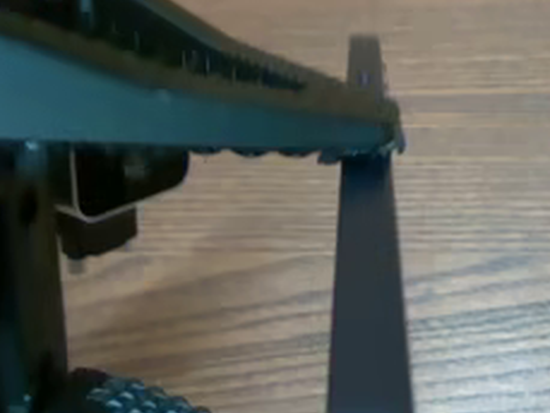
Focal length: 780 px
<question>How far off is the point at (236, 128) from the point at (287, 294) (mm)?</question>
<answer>Close to 273 mm.</answer>
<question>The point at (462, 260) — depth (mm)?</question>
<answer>371 mm or so.</answer>
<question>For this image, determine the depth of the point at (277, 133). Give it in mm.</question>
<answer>Maybe 111 mm.</answer>
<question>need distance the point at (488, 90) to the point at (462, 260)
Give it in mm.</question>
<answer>About 100 mm apart.</answer>
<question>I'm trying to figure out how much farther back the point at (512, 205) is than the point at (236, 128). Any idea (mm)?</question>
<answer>Estimated 270 mm.</answer>
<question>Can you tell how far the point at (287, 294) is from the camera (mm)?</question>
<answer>Estimated at 378 mm.</answer>
